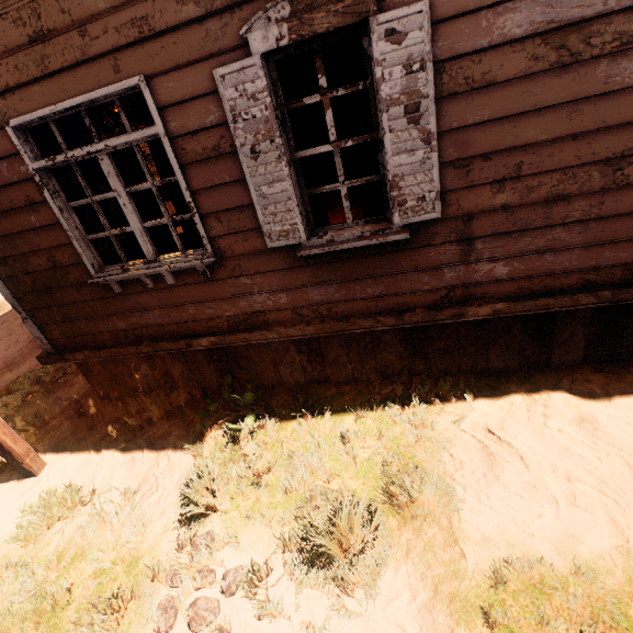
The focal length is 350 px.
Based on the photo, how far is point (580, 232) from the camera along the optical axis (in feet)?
9.12

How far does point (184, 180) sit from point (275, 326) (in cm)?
160

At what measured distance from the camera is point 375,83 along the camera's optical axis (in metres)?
2.40

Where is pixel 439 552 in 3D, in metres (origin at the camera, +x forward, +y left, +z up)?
(2.46, -0.84, -1.61)

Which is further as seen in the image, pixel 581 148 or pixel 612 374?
pixel 612 374

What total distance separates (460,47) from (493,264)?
1615 millimetres

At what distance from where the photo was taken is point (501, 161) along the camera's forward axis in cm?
259

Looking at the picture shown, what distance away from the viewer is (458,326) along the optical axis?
138 inches

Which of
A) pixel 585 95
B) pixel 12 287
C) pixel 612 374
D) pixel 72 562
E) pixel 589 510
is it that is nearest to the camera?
pixel 585 95

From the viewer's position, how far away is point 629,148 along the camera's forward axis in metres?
2.44

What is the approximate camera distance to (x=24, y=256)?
3.66 meters

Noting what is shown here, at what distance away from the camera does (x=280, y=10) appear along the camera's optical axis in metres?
2.24

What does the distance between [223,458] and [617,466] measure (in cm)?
321

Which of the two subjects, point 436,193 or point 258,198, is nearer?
point 436,193

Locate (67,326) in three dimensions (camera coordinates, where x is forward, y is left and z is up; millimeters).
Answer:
(4121, 2965, -111)

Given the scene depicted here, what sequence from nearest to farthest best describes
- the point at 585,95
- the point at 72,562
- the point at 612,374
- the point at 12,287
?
1. the point at 585,95
2. the point at 72,562
3. the point at 612,374
4. the point at 12,287

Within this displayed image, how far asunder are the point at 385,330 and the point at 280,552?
2.14m

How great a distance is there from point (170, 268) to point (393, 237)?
2.11 m

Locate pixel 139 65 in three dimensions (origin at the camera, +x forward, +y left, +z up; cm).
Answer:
(256, 132, 188)

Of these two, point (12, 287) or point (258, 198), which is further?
point (12, 287)

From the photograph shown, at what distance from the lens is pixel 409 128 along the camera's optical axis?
2499 mm

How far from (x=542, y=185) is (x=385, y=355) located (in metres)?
2.07

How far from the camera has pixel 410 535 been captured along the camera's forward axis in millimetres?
2596
